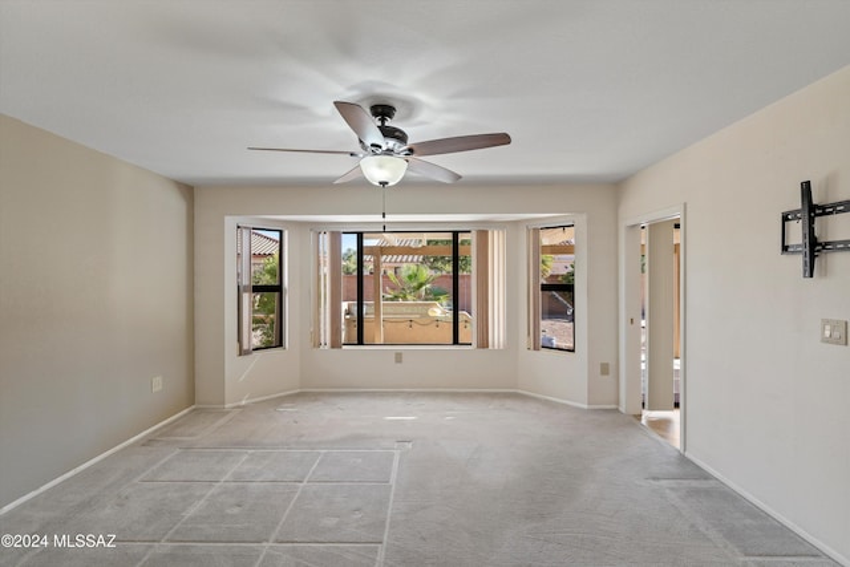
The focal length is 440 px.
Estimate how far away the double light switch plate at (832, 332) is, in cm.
216.4
